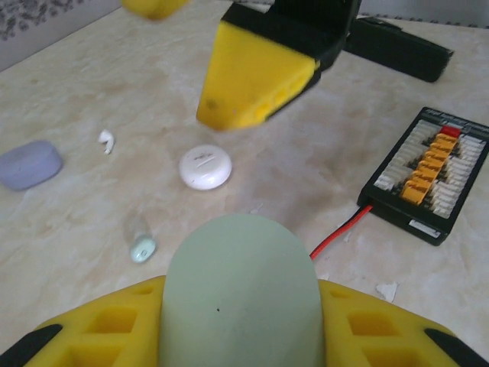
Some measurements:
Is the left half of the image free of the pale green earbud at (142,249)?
no
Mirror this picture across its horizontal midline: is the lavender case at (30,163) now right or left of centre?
left
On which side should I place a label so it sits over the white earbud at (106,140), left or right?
left
